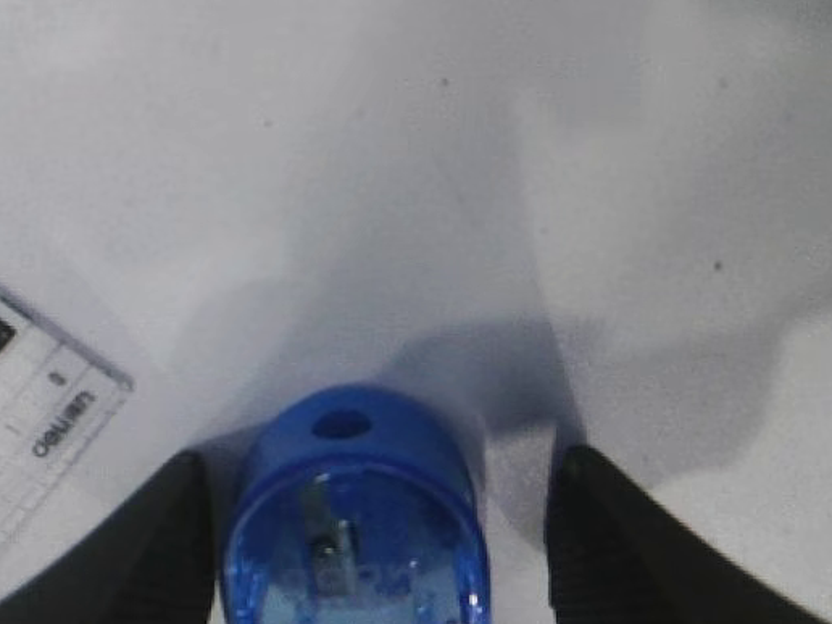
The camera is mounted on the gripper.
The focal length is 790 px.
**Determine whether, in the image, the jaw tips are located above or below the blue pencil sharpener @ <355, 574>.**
above

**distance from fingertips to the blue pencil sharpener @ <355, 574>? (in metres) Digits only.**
0.019

